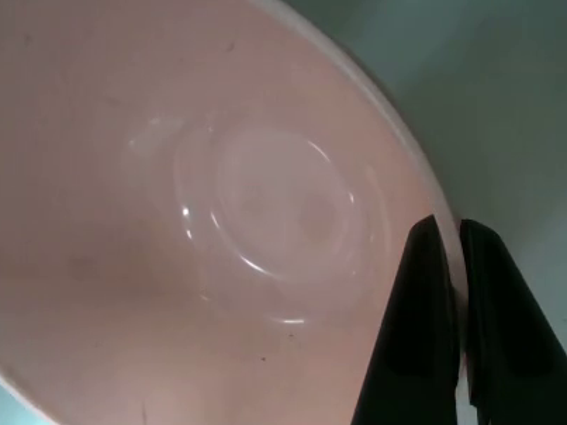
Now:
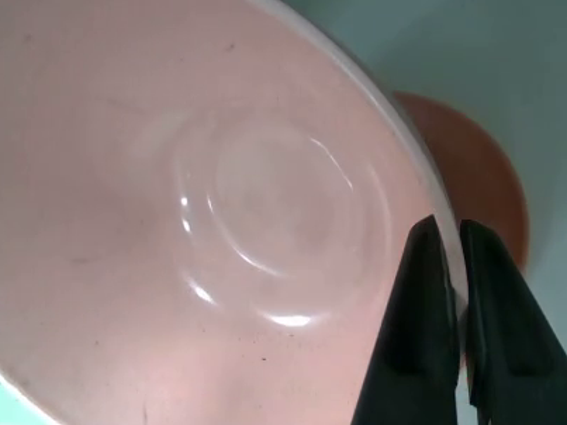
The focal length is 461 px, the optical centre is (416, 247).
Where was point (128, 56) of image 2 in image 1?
[125, 167]
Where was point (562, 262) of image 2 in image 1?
hidden
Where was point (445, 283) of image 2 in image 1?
on the gripper
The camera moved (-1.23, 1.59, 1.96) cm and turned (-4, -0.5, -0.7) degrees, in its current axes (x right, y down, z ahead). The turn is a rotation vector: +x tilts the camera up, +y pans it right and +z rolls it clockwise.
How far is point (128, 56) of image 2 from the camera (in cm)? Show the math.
In image 1: (125, 167)
Lens distortion: small
Corrected for the turn = (125, 167) rotated by (4, 0.5, 0.7) degrees = (128, 130)
Disparity in y = 130 - 56 = 74 px
Pixels from centre = 130 - 247 = -117 px
Depth = (focal length * move down - pixels from centre * move ahead) / disparity = (461 * 1.59 - (-117) * 1.96) / 74 = (732.99 - (-229.32)) / 74 = 962.31 / 74 = 13.0 cm
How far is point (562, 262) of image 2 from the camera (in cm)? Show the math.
In image 1: hidden, so can't triangulate
Estimated depth ~ 21.3 cm
